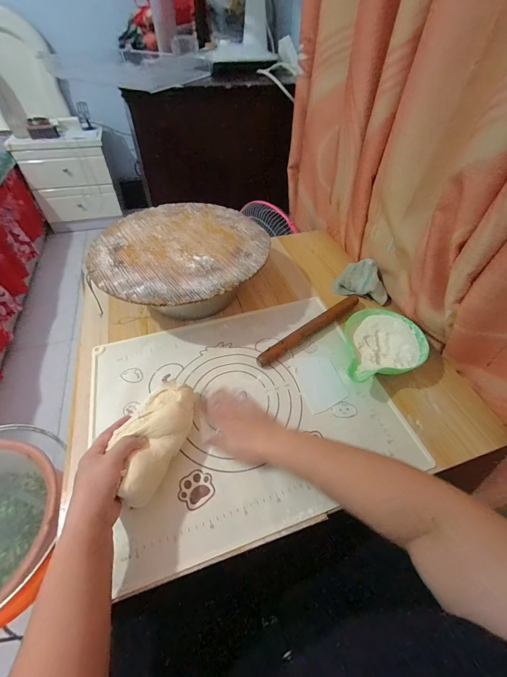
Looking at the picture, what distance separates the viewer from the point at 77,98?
5.171 ft

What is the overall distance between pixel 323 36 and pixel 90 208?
5.257ft

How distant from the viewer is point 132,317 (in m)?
0.62

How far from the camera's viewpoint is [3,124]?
1484 millimetres

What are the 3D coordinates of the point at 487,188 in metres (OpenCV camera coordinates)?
(0.314, -0.201, 0.377)

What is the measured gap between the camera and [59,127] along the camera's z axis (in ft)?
5.11

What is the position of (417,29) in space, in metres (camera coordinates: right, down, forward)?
(0.255, -0.480, 0.436)

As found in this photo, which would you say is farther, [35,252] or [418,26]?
[35,252]

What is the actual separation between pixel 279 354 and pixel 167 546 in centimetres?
34.0

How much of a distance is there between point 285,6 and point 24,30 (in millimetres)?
1338

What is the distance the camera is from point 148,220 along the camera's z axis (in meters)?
0.65

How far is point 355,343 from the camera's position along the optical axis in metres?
0.53

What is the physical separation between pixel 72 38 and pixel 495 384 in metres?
2.33

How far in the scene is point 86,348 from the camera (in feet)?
1.84

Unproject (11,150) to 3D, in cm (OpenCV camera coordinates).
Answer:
(-124.6, -96.8, 144.6)

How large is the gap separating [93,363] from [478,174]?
68.9 centimetres

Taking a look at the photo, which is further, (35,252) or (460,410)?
(35,252)

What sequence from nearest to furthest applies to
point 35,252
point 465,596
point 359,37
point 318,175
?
point 465,596 < point 359,37 < point 318,175 < point 35,252

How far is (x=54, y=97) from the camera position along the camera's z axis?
1.58 m

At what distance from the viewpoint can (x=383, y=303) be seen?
65.3 centimetres

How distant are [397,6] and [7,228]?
62.54 inches

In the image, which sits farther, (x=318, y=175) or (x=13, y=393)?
(x=13, y=393)

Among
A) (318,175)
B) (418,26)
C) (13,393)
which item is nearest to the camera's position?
(418,26)
